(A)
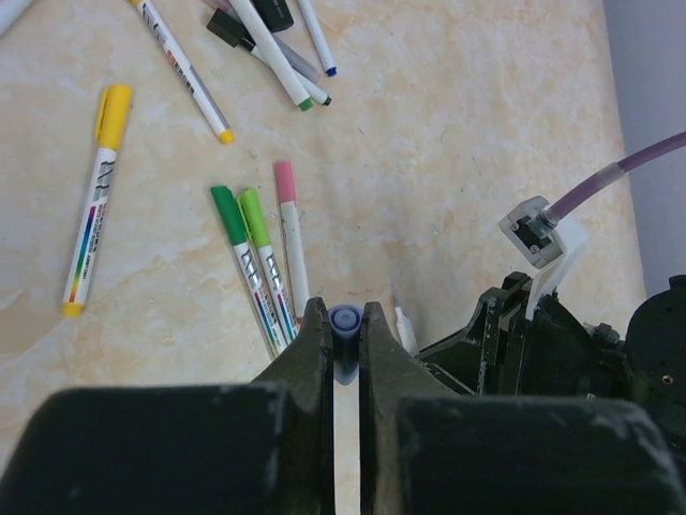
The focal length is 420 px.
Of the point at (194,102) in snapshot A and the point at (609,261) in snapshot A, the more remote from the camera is the point at (609,261) in snapshot A.
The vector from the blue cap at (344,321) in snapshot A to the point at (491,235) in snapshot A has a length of 369 mm.
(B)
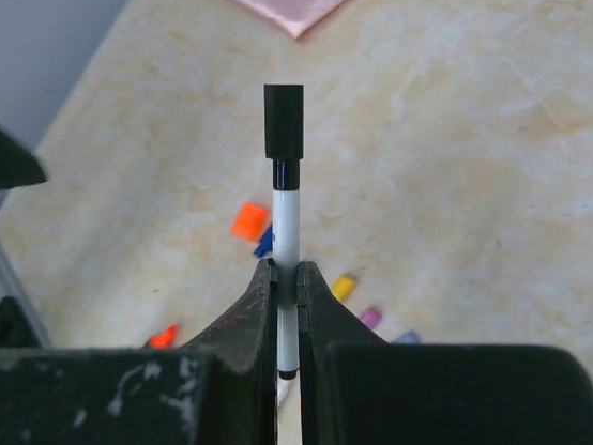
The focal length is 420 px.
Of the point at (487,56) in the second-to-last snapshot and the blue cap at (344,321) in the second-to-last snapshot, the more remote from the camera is the point at (487,56) in the second-to-last snapshot.
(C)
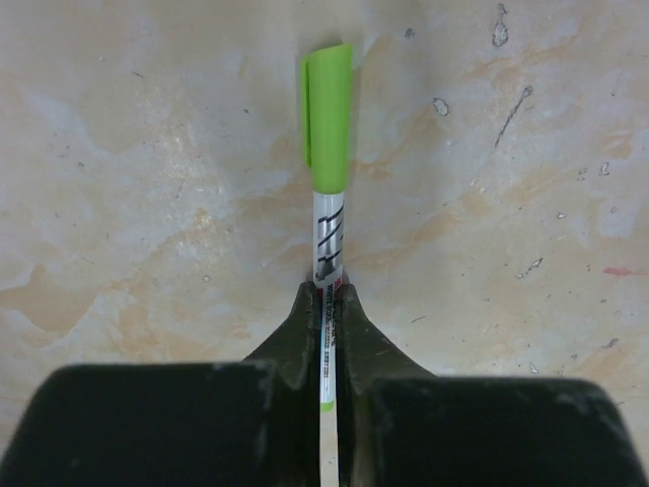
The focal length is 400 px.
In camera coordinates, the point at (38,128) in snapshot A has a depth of 236 mm.
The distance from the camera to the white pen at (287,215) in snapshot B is 137 mm.
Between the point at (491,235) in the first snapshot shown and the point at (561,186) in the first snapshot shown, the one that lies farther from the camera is the point at (561,186) in the first snapshot shown.
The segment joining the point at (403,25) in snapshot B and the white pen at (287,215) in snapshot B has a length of 290 mm.
